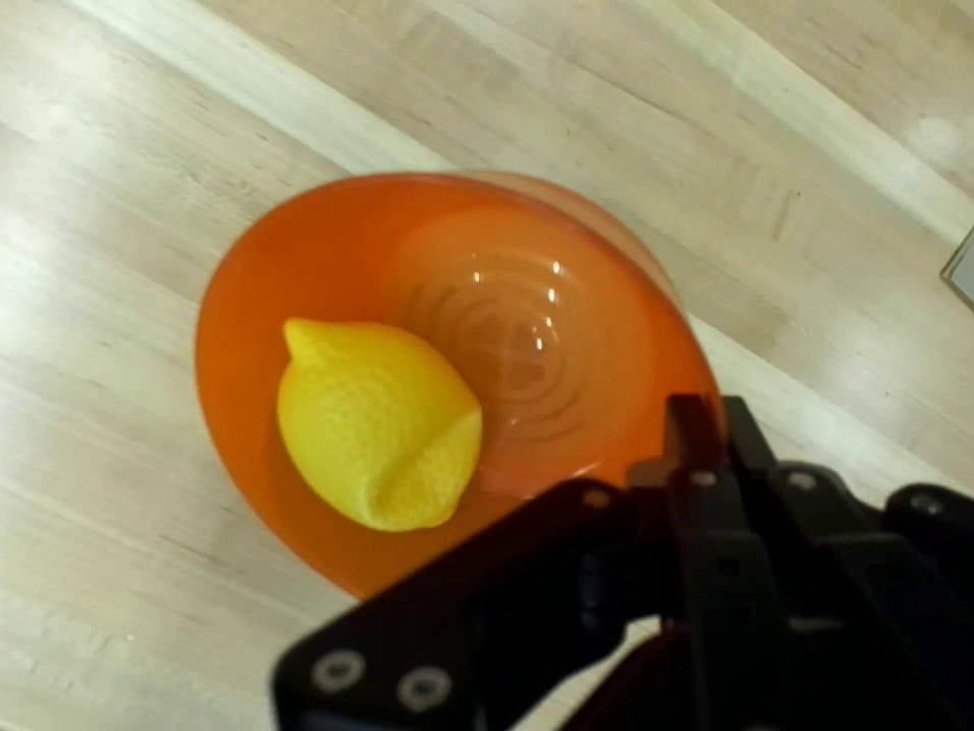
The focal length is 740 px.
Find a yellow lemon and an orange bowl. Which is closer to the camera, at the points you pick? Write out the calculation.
Yellow lemon: pixel (379, 427), depth ≈ 17.5 cm
Orange bowl: pixel (526, 376), depth ≈ 20.1 cm
Depths: 17.5 < 20.1
Answer: yellow lemon
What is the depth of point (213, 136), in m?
0.30
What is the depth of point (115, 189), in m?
0.29
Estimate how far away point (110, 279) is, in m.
0.29
